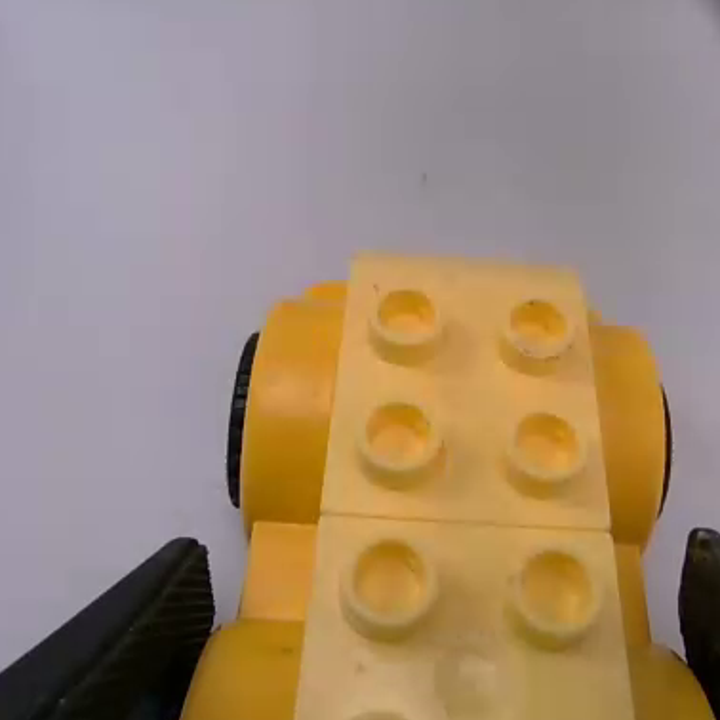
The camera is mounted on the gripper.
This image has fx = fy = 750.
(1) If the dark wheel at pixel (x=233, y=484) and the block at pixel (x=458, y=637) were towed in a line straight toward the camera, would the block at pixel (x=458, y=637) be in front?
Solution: Yes.
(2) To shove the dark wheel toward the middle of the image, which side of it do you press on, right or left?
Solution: Left.
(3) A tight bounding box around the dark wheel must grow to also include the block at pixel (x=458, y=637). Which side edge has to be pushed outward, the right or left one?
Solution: Right.
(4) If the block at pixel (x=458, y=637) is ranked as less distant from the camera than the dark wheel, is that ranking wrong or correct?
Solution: Correct.
